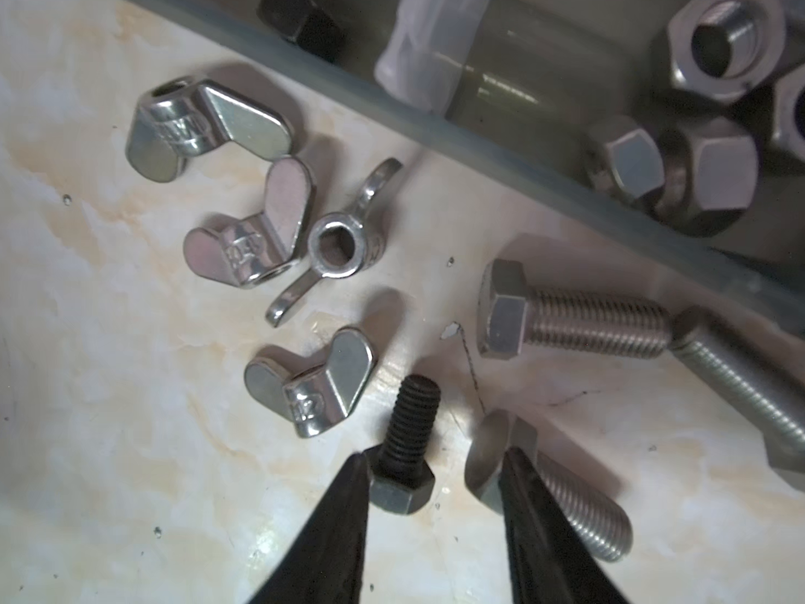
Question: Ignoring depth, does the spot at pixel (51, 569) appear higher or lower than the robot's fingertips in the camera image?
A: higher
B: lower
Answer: B

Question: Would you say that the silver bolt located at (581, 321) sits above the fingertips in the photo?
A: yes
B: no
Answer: A

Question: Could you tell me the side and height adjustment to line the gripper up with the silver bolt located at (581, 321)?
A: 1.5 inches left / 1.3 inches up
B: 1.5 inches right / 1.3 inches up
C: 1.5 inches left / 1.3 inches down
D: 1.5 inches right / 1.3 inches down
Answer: B

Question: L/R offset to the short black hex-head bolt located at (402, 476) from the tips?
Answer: 0.5 inches left

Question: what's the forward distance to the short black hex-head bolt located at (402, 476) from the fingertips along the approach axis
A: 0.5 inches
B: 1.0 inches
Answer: A

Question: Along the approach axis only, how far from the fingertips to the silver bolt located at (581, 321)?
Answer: 0.8 inches

